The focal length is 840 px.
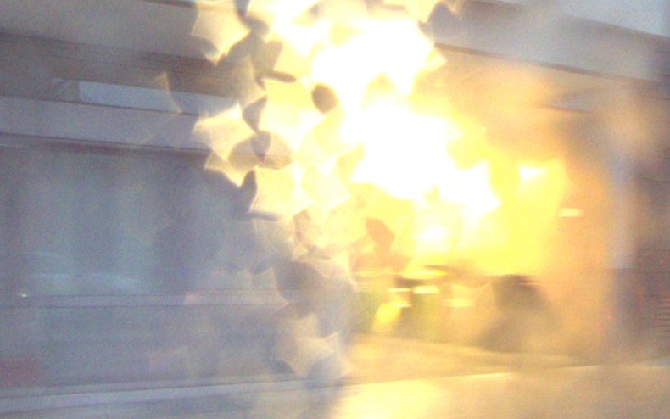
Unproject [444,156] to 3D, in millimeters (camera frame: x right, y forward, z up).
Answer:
(1737, 13614, 814)

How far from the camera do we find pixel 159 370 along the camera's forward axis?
7.74m

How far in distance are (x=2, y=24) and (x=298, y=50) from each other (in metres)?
2.67

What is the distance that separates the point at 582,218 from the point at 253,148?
17.3 ft

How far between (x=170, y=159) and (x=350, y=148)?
192cm

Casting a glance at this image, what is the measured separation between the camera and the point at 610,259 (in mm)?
11079

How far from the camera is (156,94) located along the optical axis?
798 centimetres

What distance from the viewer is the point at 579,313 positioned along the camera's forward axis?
1127 centimetres

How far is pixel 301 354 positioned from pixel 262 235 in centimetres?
124

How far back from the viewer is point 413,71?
8.94m

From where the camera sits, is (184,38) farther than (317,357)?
No

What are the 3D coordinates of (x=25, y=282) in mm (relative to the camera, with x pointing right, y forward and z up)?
(-2598, 6803, -589)

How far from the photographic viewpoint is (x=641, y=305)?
1133cm

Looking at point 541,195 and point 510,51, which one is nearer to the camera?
point 510,51

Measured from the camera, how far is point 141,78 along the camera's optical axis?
26.2 feet

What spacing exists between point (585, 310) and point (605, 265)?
637 mm

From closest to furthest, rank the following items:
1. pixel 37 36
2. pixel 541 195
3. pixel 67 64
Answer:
pixel 37 36 → pixel 67 64 → pixel 541 195

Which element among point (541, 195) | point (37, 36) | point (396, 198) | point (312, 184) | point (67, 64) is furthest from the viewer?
point (396, 198)

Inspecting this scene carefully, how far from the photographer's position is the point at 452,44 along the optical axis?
7.66 m

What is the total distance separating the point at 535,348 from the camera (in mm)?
11524

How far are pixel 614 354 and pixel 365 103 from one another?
4.43 meters

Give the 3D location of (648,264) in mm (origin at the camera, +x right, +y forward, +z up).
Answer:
(4078, 11321, -700)

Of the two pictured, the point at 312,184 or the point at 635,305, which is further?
the point at 635,305
